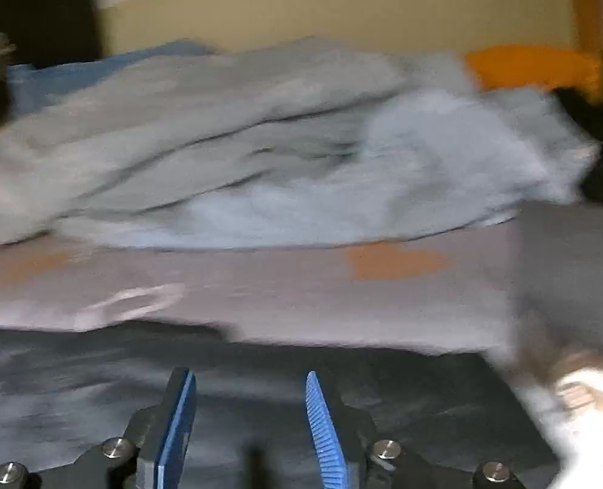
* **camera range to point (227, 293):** 43 centimeters
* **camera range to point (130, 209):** 60 centimeters
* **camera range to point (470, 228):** 50 centimeters
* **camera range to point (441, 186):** 52 centimeters
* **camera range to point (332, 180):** 51 centimeters
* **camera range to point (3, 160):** 63 centimeters
